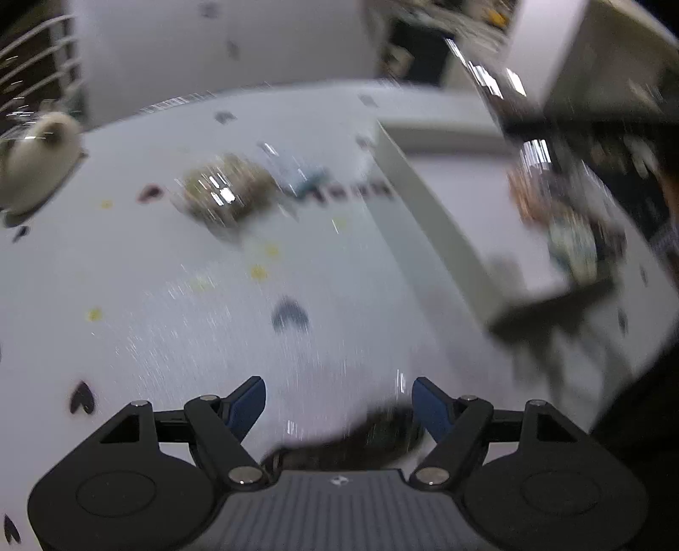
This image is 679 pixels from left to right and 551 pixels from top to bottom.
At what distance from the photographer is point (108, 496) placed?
40 millimetres

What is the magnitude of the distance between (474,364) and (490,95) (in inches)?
8.42

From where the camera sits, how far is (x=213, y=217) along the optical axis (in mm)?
279

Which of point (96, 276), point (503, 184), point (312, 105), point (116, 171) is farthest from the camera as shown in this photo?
point (312, 105)

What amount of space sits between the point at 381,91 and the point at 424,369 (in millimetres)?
553

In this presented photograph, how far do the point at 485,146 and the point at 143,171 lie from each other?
503 millimetres

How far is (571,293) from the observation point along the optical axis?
0.302 meters

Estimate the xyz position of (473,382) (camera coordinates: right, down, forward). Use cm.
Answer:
(11.3, 6.3, 24.2)

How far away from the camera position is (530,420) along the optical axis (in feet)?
0.237

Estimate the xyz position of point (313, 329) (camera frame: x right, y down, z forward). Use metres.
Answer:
(-0.019, 0.018, 0.249)

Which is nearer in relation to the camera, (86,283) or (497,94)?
(497,94)

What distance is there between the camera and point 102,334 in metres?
0.217

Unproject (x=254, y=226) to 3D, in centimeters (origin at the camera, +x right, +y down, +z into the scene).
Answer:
(-8.1, -7.8, 29.4)

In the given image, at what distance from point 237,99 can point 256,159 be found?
0.216 metres

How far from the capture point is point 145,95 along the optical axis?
0.777 metres

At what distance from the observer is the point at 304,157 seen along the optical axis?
14.29 inches

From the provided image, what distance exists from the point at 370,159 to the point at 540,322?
0.936 feet

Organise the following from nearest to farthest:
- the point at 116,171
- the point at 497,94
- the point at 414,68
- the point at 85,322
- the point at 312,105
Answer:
the point at 497,94, the point at 85,322, the point at 116,171, the point at 312,105, the point at 414,68

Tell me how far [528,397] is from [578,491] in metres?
0.240

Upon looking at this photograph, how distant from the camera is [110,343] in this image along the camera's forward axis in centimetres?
21.4

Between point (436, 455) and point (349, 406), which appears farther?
point (349, 406)

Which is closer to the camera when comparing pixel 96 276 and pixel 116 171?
pixel 96 276

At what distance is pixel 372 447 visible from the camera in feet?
0.682
